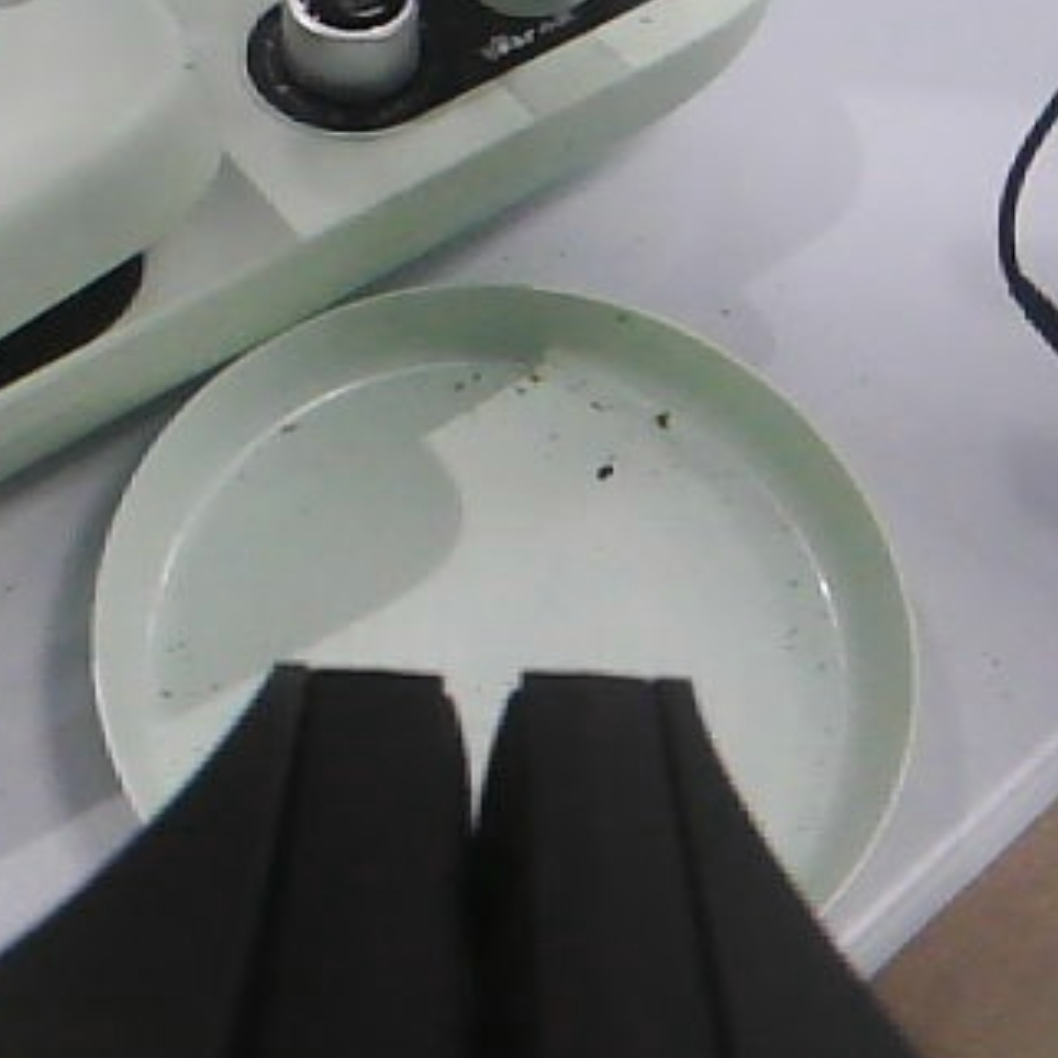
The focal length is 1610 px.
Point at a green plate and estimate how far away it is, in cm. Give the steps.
Position in the image: (476, 486)
Edges: (112, 521), (906, 625)
Apparent size = √((906 - 112)² + (625 - 521)²) = 801 px
Actual size ≈ 18.5 cm
Distance from the camera = focal length · actual size / apparent size = 1610 · 18.5 / 801 = 37.2 cm
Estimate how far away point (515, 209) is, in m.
0.457
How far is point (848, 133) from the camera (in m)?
0.487
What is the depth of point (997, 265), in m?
0.463
